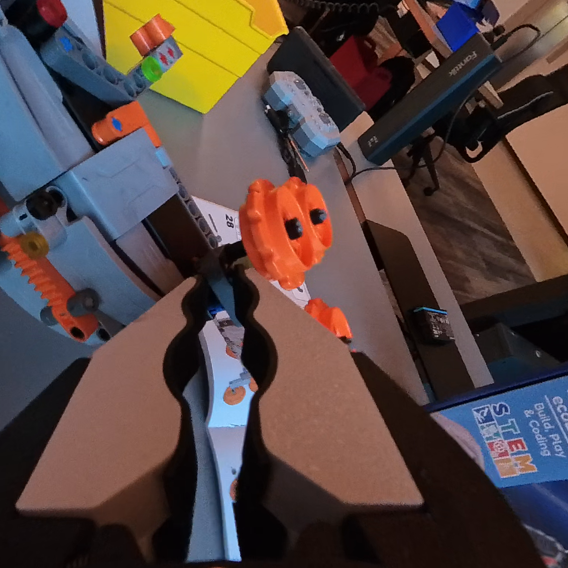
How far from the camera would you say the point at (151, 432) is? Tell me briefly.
Approximately 7 centimetres.
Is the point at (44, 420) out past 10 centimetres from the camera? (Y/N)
N.
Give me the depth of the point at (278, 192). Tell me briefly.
Roughly 14 centimetres.
